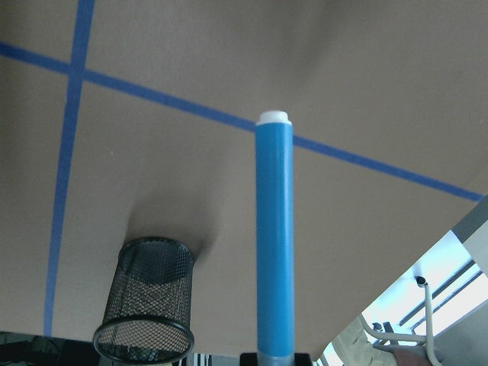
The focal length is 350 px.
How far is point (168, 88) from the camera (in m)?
0.273
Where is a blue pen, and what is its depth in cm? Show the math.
Position in the image: (274, 235)
Edges: (256, 238), (293, 238)
Span in pixels = 293 − 256 = 37 px
Actual span ≈ 1.4 cm
Depth = focal length × actual span / span in pixels = 350 × 1.4 / 37 = 13.2 cm
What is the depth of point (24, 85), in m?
0.264
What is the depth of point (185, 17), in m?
0.242
